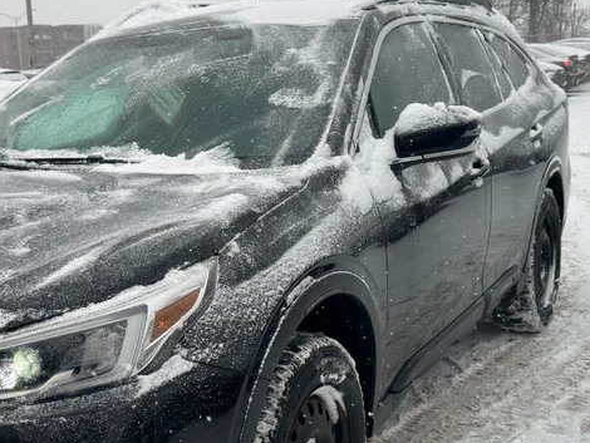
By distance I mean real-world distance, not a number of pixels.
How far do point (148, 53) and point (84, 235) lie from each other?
5.14 feet

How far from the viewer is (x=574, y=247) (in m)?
7.80

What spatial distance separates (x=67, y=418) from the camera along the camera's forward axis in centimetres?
190

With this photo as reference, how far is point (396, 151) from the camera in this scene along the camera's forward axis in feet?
10.6

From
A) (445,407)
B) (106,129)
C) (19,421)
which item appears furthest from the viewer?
(445,407)

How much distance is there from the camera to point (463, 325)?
13.5ft

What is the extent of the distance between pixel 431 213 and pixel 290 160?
2.43 feet

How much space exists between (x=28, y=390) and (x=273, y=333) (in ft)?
2.27

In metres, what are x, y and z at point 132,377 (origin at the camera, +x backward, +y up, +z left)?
(-1.99, -0.36, 0.37)

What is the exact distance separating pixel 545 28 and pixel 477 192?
152 feet

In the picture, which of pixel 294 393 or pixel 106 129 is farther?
pixel 106 129

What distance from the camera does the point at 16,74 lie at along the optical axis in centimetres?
2210

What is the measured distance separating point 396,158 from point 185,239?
115 cm

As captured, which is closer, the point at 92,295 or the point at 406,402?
the point at 92,295

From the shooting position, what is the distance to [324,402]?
8.73 feet

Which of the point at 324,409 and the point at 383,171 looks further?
the point at 383,171

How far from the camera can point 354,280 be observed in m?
2.81

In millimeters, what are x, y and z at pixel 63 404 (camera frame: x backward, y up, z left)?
(-1917, -408, 514)

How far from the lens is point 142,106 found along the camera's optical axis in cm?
342

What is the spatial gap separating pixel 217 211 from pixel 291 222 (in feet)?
0.79

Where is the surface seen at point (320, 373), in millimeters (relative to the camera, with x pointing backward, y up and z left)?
(-2562, -436, -73)

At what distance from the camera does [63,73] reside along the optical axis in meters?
3.91

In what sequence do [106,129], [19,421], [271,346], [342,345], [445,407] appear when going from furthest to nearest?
[445,407] → [106,129] → [342,345] → [271,346] → [19,421]
